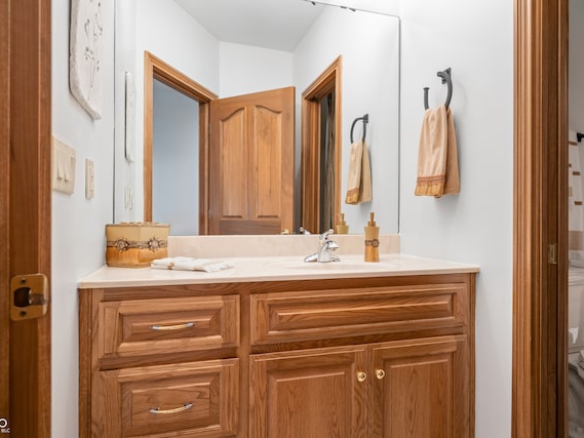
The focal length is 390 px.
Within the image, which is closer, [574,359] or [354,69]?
[574,359]

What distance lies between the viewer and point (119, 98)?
1590 millimetres

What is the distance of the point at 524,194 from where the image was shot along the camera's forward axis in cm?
122

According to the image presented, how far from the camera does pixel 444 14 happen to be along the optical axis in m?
1.63

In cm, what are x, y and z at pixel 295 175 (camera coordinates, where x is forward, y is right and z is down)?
(191, 2, -21)

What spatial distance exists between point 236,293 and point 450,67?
1261 mm

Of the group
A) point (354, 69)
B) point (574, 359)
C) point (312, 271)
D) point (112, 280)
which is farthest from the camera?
point (354, 69)

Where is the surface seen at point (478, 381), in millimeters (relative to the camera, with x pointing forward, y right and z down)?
(1434, 707, 613)

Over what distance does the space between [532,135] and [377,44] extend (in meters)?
1.06

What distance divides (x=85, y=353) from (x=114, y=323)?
0.34ft

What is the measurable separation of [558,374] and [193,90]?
71.0 inches

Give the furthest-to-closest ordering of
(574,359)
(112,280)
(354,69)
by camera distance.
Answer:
(354,69) → (574,359) → (112,280)

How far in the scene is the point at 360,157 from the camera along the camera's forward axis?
6.53 ft

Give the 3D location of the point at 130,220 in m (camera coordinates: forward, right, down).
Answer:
(1.66, -0.68, 0.00)

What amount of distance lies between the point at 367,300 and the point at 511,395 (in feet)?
1.91

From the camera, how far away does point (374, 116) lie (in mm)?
1978

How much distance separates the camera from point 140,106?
5.56 ft

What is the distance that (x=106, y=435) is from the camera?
111cm

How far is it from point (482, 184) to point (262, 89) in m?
1.08

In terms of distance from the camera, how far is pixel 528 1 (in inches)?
48.1

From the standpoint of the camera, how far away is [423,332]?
4.59 ft

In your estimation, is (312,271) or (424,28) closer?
(312,271)

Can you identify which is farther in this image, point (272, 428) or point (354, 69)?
point (354, 69)
